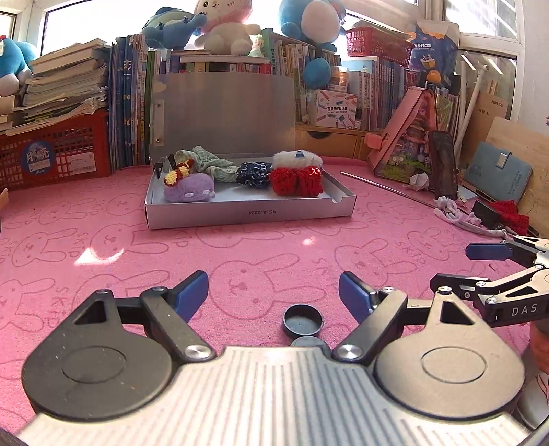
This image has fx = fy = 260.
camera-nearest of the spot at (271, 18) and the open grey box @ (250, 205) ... open grey box @ (250, 205)
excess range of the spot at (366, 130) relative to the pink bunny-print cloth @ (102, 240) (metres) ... 0.41
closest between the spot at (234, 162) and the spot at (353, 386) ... spot at (353, 386)
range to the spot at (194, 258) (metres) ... 0.27
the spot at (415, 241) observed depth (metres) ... 0.34
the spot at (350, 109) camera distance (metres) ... 0.62
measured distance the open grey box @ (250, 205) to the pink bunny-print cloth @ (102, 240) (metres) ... 0.20
